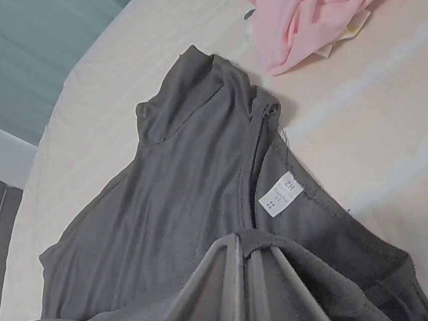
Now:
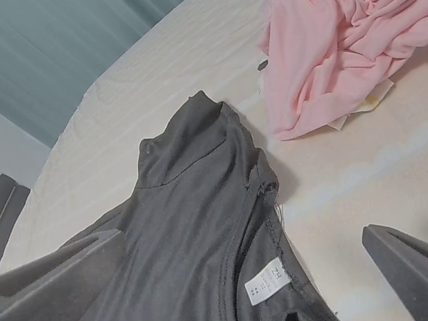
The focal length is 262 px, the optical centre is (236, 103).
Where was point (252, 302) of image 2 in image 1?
[271, 214]
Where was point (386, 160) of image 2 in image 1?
[372, 75]
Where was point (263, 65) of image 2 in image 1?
[249, 14]
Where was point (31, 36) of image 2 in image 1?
[3, 32]
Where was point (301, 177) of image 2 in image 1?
[298, 101]
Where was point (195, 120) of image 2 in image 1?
[190, 73]
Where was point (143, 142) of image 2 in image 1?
[139, 107]
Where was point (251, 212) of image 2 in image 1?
[258, 135]
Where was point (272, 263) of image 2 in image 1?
[284, 177]
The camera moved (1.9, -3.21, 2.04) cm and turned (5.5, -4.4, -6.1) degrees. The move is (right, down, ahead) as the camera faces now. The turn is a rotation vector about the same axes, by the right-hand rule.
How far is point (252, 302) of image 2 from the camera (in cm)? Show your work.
Match in image 1: (271, 214)
Lens distortion: too large to triangulate
Depth by eye ≈ 15.1 cm
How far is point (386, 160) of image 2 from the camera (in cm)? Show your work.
Match in image 1: (372, 75)
Lens distortion: too large to triangulate
Depth by eye ≈ 16.8 cm
